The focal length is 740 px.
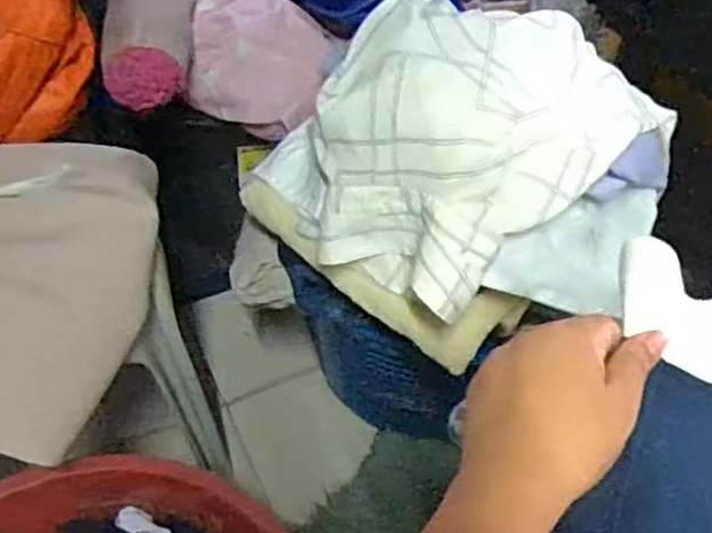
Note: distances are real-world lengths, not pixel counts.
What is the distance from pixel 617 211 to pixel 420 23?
0.285m

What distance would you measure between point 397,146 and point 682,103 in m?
0.777

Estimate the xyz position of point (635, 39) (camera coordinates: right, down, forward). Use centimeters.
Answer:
(48.4, -39.4, 124.3)

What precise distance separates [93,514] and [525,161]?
58.4cm

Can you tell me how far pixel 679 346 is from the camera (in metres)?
0.361

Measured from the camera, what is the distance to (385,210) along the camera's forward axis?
71.3cm

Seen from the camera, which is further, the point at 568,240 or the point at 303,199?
the point at 303,199

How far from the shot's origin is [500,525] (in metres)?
0.286

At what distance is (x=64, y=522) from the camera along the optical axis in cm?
81.7

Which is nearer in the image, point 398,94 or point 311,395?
point 398,94

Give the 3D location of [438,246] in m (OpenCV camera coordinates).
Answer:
(0.077, -0.019, 0.676)

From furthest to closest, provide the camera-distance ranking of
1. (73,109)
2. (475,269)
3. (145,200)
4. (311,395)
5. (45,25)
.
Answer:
(311,395) > (73,109) > (45,25) > (145,200) > (475,269)

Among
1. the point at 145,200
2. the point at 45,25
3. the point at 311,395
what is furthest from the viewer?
the point at 311,395

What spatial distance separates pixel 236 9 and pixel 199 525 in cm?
64.8

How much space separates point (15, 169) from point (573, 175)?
0.546 metres

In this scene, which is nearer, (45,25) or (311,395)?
(45,25)

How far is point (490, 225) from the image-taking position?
66.8 cm

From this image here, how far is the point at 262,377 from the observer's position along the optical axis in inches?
47.61

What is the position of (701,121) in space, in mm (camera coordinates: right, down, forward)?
(588, -248, 1216)

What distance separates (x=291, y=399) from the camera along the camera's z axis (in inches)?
46.86

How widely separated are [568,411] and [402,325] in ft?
1.548

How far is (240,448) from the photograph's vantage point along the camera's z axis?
3.694 ft

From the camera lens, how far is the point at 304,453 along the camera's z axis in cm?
112.6
